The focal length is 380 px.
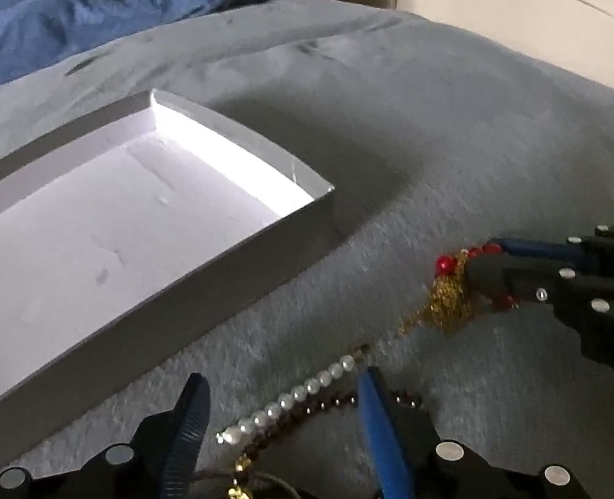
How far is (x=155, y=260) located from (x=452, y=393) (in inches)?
5.77

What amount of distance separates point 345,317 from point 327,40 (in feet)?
1.549

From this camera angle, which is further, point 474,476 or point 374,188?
point 374,188

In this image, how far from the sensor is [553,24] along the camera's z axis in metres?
0.803

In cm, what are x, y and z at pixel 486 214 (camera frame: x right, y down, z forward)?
(10.7, -2.3, 20.8)

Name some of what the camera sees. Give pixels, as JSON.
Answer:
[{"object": "pearl strand", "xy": [313, 385]}]

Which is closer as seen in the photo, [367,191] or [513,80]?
[367,191]

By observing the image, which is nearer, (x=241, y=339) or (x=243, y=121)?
(x=241, y=339)

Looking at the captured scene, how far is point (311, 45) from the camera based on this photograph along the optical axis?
466 millimetres

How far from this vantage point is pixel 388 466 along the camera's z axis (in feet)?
0.252

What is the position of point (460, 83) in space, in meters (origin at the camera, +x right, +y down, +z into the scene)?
(0.174, -0.191, 0.377)

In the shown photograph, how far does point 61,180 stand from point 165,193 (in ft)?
0.302

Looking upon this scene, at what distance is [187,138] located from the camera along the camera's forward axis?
24.7 cm

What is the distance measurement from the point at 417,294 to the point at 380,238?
3.8 cm

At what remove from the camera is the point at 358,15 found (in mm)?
646

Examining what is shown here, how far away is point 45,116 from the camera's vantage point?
1.118 ft

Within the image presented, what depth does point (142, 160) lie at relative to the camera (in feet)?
0.785

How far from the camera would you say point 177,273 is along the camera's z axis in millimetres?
170
